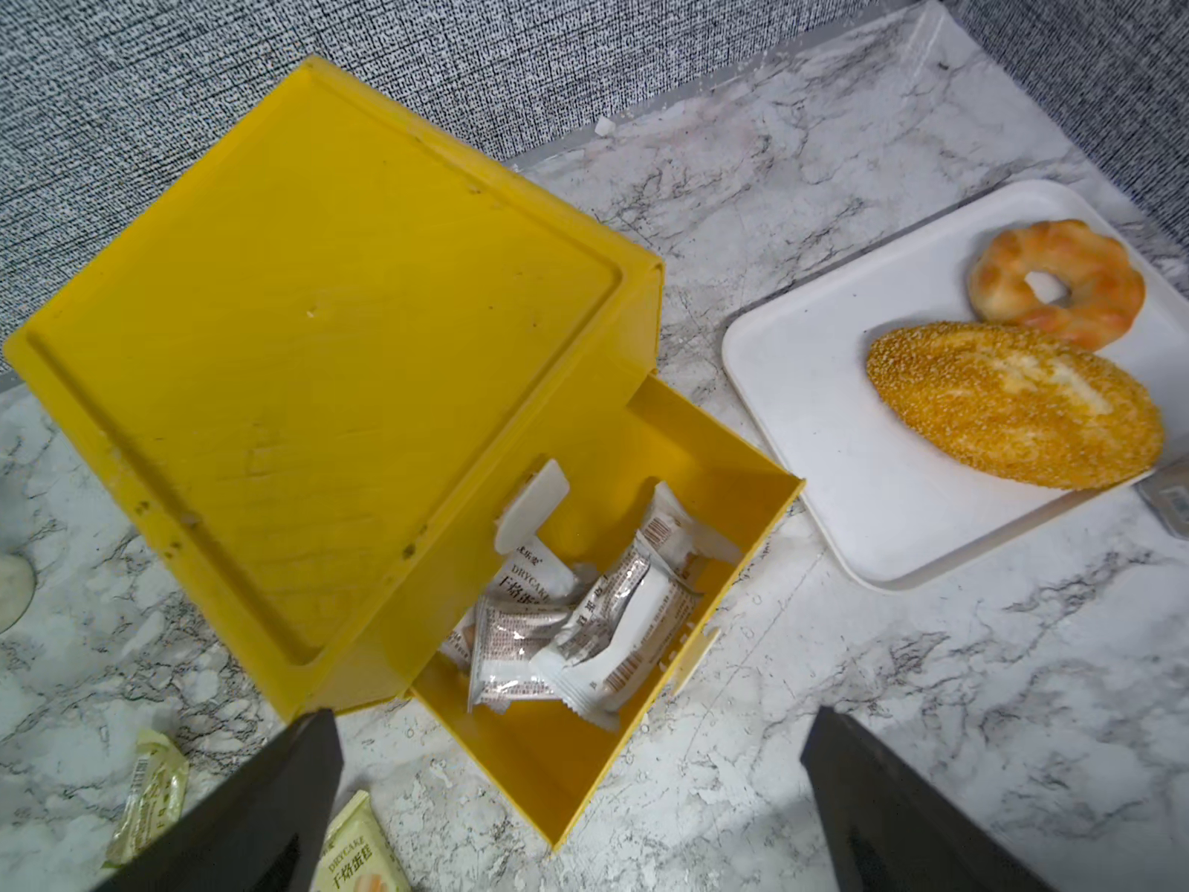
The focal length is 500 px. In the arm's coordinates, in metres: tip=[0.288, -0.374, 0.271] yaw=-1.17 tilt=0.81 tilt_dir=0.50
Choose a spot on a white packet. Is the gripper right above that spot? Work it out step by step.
White packet: at (516, 627)
Where the gripper would land: (596, 680)
Gap right in the image ~ -0.039 m
Gap up in the image ~ 0.023 m
Image right, in the arm's axes = (cos(yaw), sin(yaw)) = (cos(-1.17), sin(-1.17)) = (0.390, -0.921)
Image up, in the arm's axes = (-sin(yaw), cos(yaw)) = (0.921, 0.390)
Move = gap right * image right + gap up * image up = -0.039 * (0.390, -0.921) + 0.023 * (0.921, 0.390) = (0.006, 0.045) m
New position = tip + move = (0.288, -0.374) + (0.006, 0.045) = (0.294, -0.329) m
Distance to move = sqrt(0.006**2 + 0.045**2) = 0.045 m
Lined up (within 0.02 m)? 0.045 >= 0.02, so no
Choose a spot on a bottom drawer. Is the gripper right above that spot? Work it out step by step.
Bottom drawer: at (675, 435)
Where the gripper would land: (596, 680)
Gap right in the image ~ 0.048 m
Gap up in the image ~ 0.121 m
Image right, in the arm's axes = (cos(yaw), sin(yaw)) = (cos(-1.17), sin(-1.17)) = (0.390, -0.921)
Image up, in the arm's axes = (-sin(yaw), cos(yaw)) = (0.921, 0.390)
Move = gap right * image right + gap up * image up = 0.048 * (0.390, -0.921) + 0.121 * (0.921, 0.390) = (0.130, 0.003) m
New position = tip + move = (0.288, -0.374) + (0.130, 0.003) = (0.418, -0.371) m
Distance to move = sqrt(0.130**2 + 0.003**2) = 0.130 m
Lined up (within 0.02 m)? 0.130 >= 0.02, so no
